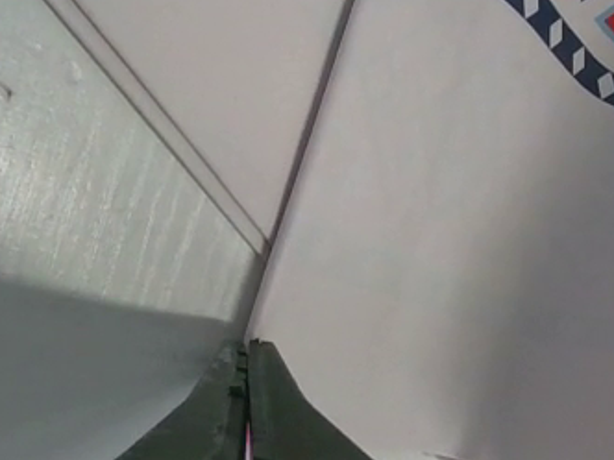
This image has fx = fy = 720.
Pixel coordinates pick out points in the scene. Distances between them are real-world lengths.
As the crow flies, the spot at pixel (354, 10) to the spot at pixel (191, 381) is 8.5 cm.
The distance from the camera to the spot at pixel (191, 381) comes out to 14.6 cm.
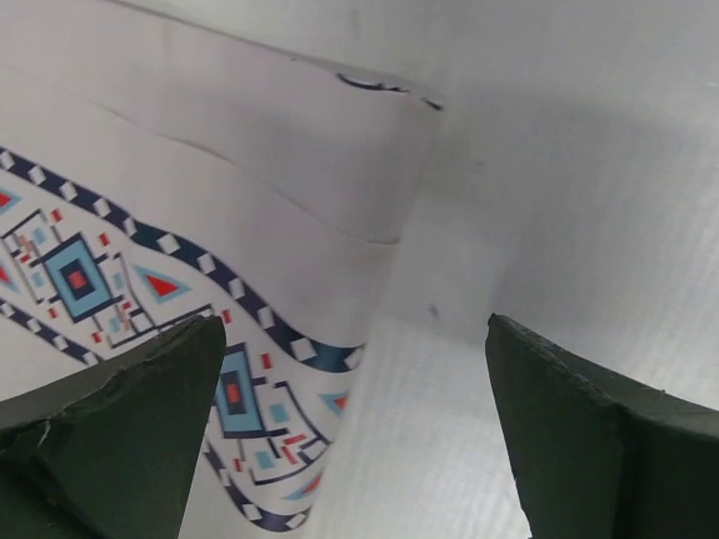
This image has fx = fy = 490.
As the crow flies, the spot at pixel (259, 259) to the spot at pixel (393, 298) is 5.0 cm.
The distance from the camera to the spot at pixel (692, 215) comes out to 12.5 cm.
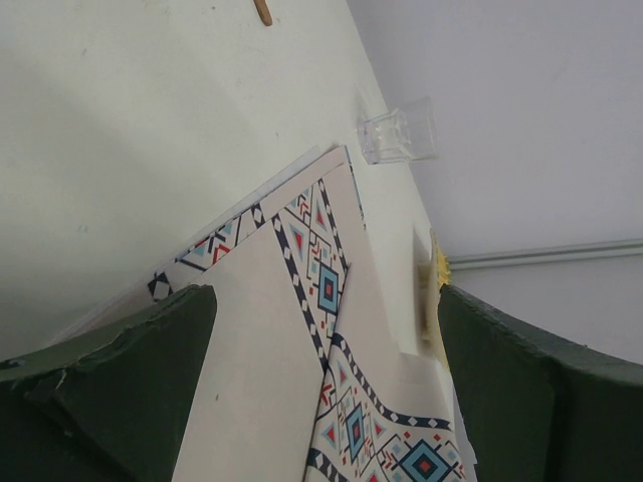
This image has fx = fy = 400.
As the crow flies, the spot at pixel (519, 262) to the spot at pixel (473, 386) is 88.2 cm.
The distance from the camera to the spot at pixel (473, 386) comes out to 11.2 cm.
